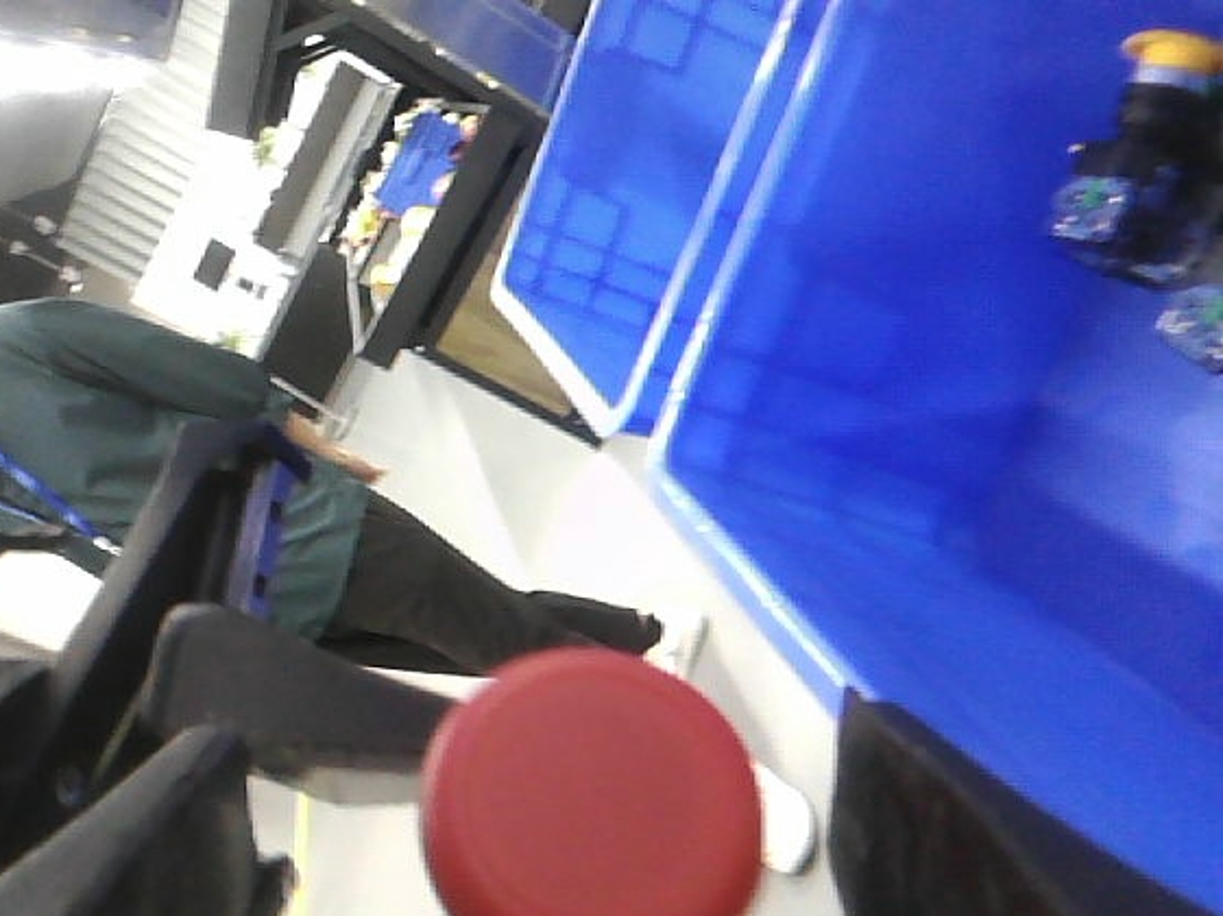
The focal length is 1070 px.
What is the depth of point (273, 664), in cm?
16.6
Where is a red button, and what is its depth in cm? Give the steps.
Location: (591, 794)
Endpoints: (424, 827), (759, 827)
Size in pixels = 759 - 424 = 335 px
Real size ≈ 3.6 cm
Depth = focal length · real size / size in pixels = 1070 · 3.6 / 335 = 11.5 cm
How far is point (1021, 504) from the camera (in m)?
0.476
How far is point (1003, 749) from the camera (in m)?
0.281
